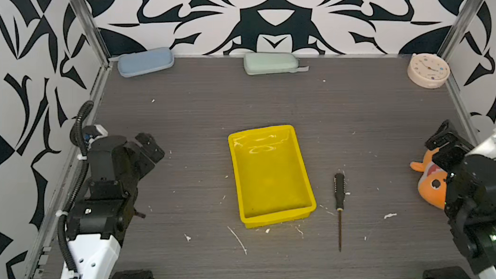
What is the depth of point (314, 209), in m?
0.826
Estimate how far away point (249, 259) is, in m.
0.824
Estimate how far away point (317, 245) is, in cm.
84.3
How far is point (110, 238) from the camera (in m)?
0.512
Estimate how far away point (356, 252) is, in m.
0.836
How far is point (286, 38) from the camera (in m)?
1.223
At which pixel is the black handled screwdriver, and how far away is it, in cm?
(338, 182), 92.3 cm
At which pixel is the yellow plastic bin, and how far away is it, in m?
(272, 184), 0.930 m
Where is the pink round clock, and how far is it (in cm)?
(427, 70), 116.5 cm
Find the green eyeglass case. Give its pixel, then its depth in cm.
(254, 64), 117.1 cm
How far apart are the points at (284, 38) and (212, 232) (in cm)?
66.5
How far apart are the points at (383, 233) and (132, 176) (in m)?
0.601
